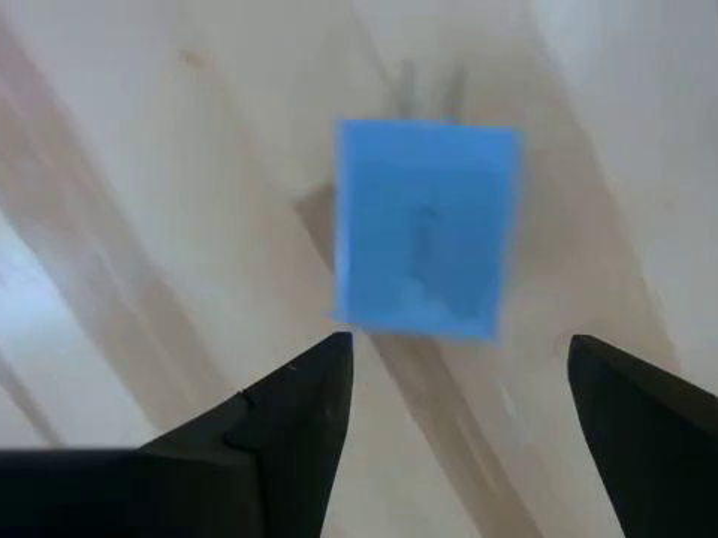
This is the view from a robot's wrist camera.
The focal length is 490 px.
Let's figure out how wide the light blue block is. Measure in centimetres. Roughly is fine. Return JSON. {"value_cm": 4}
